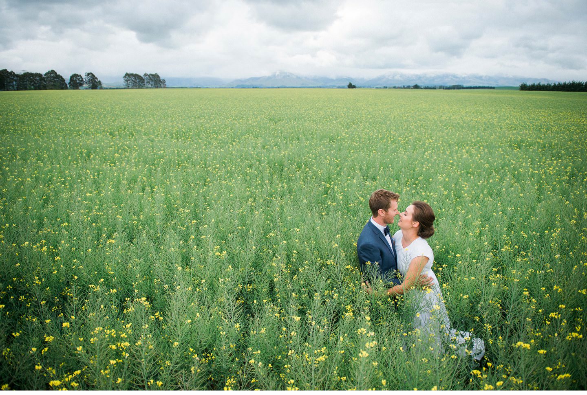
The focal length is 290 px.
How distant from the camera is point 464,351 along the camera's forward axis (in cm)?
291

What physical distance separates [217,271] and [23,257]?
8.53ft

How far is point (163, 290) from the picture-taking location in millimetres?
3795

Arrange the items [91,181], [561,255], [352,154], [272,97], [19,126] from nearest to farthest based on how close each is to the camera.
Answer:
[561,255]
[91,181]
[352,154]
[19,126]
[272,97]

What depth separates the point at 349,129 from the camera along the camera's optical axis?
52.8 ft

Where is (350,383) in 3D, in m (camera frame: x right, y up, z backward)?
(0.48, -1.57, -2.44)

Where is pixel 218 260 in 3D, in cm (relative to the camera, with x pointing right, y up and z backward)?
(-109, -92, -422)

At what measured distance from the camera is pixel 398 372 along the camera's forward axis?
2492mm

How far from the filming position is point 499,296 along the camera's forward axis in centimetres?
359

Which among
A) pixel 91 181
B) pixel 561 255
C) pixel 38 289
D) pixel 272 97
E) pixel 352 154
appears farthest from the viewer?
pixel 272 97

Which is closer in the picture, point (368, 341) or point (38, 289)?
point (368, 341)

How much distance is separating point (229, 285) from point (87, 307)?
153 cm

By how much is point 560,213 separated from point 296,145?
840 centimetres

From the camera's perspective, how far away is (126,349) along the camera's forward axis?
2779 millimetres

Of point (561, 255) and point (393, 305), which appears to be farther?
point (561, 255)

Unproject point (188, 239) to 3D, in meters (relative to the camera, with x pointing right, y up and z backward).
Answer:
(-1.82, -0.73, -5.05)

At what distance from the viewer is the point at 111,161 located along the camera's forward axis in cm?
1015

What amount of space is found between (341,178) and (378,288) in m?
5.01

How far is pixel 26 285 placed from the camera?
3.57 meters

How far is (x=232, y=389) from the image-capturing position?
102 inches

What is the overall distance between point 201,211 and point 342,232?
2.95 meters

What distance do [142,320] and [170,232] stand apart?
2.04 meters
